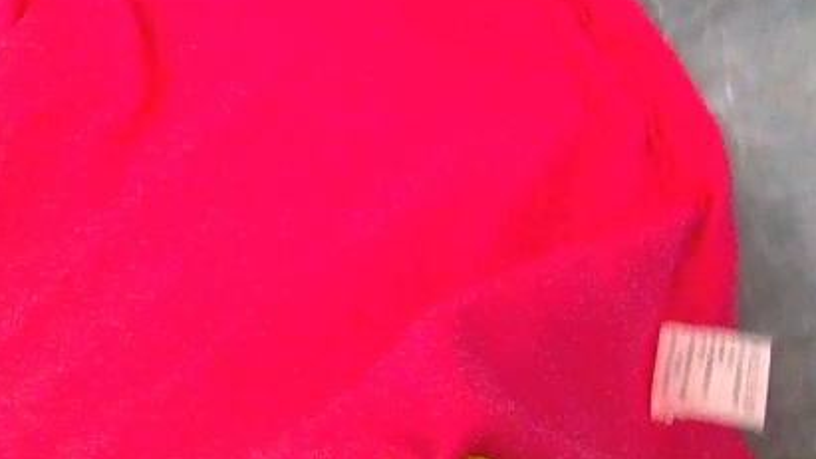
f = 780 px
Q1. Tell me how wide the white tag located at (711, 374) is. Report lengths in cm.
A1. Maybe 4.1 cm.

